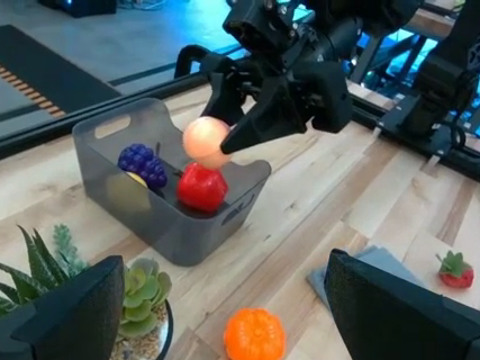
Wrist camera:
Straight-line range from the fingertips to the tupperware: 34.1 cm.
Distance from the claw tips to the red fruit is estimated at 30.7 cm.
